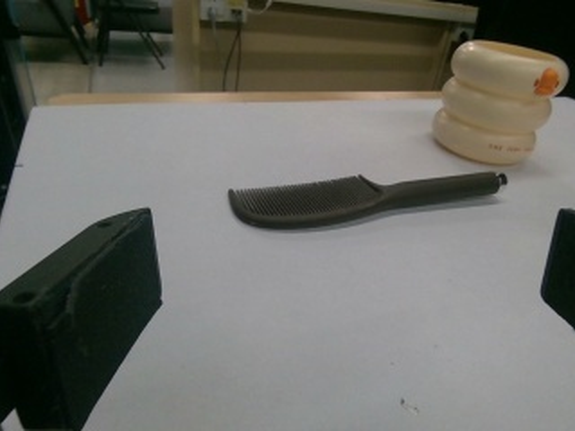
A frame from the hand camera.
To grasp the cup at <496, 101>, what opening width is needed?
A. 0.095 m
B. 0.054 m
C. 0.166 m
A
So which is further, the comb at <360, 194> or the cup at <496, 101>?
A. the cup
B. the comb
A
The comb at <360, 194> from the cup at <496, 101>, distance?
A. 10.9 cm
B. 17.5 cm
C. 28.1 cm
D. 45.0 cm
B
